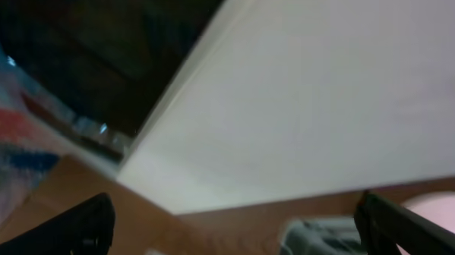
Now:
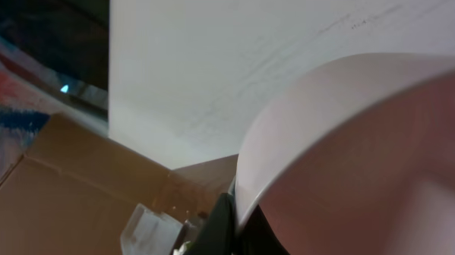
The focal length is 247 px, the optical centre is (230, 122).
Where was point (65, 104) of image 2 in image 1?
[76, 145]
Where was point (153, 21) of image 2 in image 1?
[221, 97]
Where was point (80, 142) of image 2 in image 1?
[87, 184]
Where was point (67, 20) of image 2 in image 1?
[87, 67]
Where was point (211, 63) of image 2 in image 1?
[263, 130]
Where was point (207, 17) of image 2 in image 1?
[273, 100]
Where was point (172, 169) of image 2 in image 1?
[174, 215]
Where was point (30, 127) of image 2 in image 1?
[40, 167]
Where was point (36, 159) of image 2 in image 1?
[41, 201]
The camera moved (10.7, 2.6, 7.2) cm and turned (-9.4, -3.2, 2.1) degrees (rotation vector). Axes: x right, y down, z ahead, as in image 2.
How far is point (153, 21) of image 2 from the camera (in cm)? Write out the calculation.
In image 1: (221, 97)
Lens distortion: small
Corrected for the turn = (221, 97) rotated by (9.4, 3.2, -2.1) degrees = (233, 55)
Parallax in x = 233 - 153 = 80 px
Pixels from centre = 233 - 230 = 3 px
Depth = (focal length * move right - pixels from centre * move ahead) / parallax = (247 * 10.7 - 3 * 7.2) / 80 = (2642.9 - 21.6) / 80 = 2621.3 / 80 = 32.8 cm
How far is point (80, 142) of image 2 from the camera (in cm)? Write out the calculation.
In image 1: (87, 184)
Lens distortion: small
Corrected for the turn = (87, 184) rotated by (9.4, 3.2, -2.1) degrees = (110, 146)
Parallax in x = 110 - 80 = 30 px
Pixels from centre = 110 - 230 = -120 px
Depth = (focal length * move right - pixels from centre * move ahead) / parallax = (247 * 10.7 - (-120) * 7.2) / 30 = (2642.9 - (-864)) / 30 = 3506.9 / 30 = 116.9 cm
